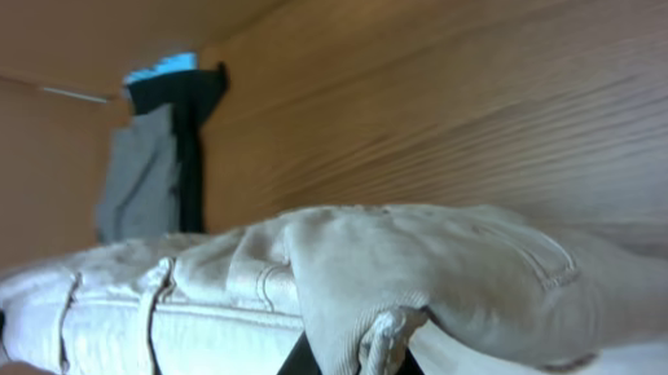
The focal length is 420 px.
Quick check: how far is the point at (479, 113) from the point at (49, 224)? (in meters) About 0.976 m.
Please tell me the depth of the point at (49, 224) as seen from the camera. (in meters) About 0.976 m.
Which is further into the scene, the point at (38, 190) or the point at (348, 76)? The point at (38, 190).
What is the distance between the camera and the point at (629, 113)? (in meters) About 0.361 m.
For the log: distance between the point at (307, 369) and the point at (629, 113)? (in meters) About 0.409 m.
Depth-wise, which is further back, the point at (307, 369) or the point at (471, 189)? The point at (471, 189).
